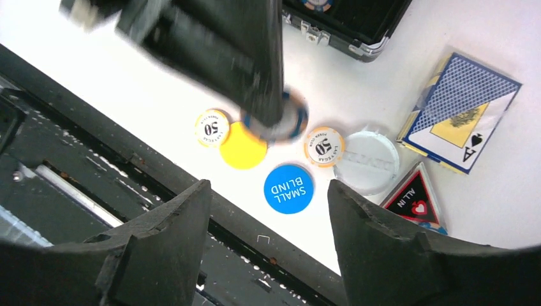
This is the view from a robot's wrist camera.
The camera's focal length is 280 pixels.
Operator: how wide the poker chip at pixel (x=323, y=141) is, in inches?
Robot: 1.5
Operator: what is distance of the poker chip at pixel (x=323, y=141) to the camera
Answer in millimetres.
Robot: 270
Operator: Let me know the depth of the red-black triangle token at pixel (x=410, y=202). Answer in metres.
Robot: 0.263
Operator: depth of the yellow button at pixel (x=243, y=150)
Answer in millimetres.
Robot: 282
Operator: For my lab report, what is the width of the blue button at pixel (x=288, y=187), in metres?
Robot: 0.050
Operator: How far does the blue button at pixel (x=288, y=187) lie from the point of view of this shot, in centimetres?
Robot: 27.8
